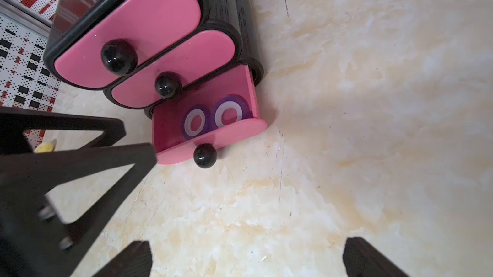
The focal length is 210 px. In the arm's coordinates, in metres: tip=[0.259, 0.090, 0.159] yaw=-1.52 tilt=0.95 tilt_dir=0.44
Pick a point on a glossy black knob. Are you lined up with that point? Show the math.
Glossy black knob: pixel (118, 53)
Where the gripper would land, going straight down: (315, 241)
Error right in the image ~ -0.127 m
Error up in the image ~ 0.150 m
Image right, in the arm's axes = (cos(yaw), sin(yaw)) = (cos(-1.52), sin(-1.52)) = (0.051, -0.999)
Image up, in the arm's axes = (-sin(yaw), cos(yaw)) = (0.999, 0.051)
Move = error right * image right + error up * image up = -0.127 * (0.051, -0.999) + 0.150 * (0.999, 0.051) = (0.143, 0.135) m
Goal = tip + move = (0.259, 0.090) + (0.143, 0.135) = (0.402, 0.225) m
Distance to move = sqrt(0.143**2 + 0.135**2) = 0.197 m
Lined up (within 0.02 m)? 0.197 >= 0.02, so no
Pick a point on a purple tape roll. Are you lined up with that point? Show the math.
Purple tape roll: pixel (197, 110)
Where the gripper would land, going straight down: (315, 241)
Error right in the image ~ -0.146 m
Error up in the image ~ 0.164 m
Image right, in the arm's axes = (cos(yaw), sin(yaw)) = (cos(-1.52), sin(-1.52)) = (0.051, -0.999)
Image up, in the arm's axes = (-sin(yaw), cos(yaw)) = (0.999, 0.051)
Move = error right * image right + error up * image up = -0.146 * (0.051, -0.999) + 0.164 * (0.999, 0.051) = (0.156, 0.154) m
Goal = tip + move = (0.259, 0.090) + (0.156, 0.154) = (0.415, 0.244) m
Distance to move = sqrt(0.156**2 + 0.154**2) = 0.219 m
Lined up (within 0.02 m)? 0.219 >= 0.02, so no
